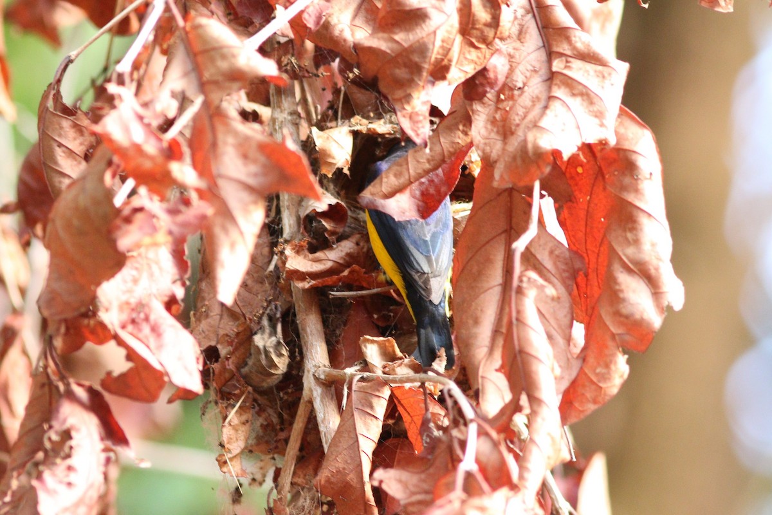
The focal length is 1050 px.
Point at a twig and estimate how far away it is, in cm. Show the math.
Location: (304, 297)
Edges: (276, 87), (325, 449)
Size in pixels = √((325 - 276)² + (449 - 87)²) = 365 px
Real size ≈ 19.8 cm
Depth = focal length · real size / size in pixels = 1050 · 19.8 / 365 = 57.0 cm
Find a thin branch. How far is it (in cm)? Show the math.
Location: (293, 445)
Edges: (279, 497), (309, 387)
Size in pixels = √((309 - 279)² + (497 - 387)²) = 114 px
Real size ≈ 6.0 cm
Depth = focal length · real size / size in pixels = 1050 · 6.0 / 114 = 55.3 cm
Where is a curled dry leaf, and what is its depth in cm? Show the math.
Location: (616, 258)
Edges: (605, 402), (628, 112)
Size in pixels = √((628 - 605)² + (402 - 112)²) = 291 px
Real size ≈ 12.0 cm
Depth = focal length · real size / size in pixels = 1050 · 12.0 / 291 = 43.3 cm
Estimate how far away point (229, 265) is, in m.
0.374
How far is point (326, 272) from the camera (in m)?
0.583
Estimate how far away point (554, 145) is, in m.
0.414
